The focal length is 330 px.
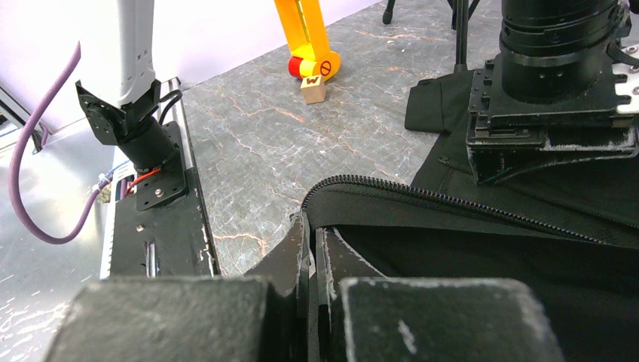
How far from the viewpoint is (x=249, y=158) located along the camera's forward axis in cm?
44.9

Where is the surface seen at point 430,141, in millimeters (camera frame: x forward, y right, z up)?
(377, 131, 47)

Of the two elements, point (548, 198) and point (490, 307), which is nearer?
point (490, 307)

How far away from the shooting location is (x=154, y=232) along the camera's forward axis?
393 millimetres

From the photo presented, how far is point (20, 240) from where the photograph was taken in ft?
1.51

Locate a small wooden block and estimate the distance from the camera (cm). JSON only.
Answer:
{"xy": [313, 89], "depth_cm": 48.5}

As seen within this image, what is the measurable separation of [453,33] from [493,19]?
0.07 meters

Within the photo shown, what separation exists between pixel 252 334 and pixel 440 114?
38.2 centimetres

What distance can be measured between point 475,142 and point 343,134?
20.7 cm

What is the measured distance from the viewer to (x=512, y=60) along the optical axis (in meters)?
0.21

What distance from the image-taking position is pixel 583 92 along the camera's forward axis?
0.690 feet

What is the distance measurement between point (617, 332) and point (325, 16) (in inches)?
28.05

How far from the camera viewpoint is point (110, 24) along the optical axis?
0.965 feet

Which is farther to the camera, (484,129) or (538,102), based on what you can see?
(484,129)

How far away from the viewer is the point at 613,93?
205 millimetres

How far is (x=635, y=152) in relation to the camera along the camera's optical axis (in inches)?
8.08

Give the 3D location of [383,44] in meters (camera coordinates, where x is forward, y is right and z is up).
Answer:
(0.574, 0.117, 0.244)

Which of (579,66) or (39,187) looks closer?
(579,66)
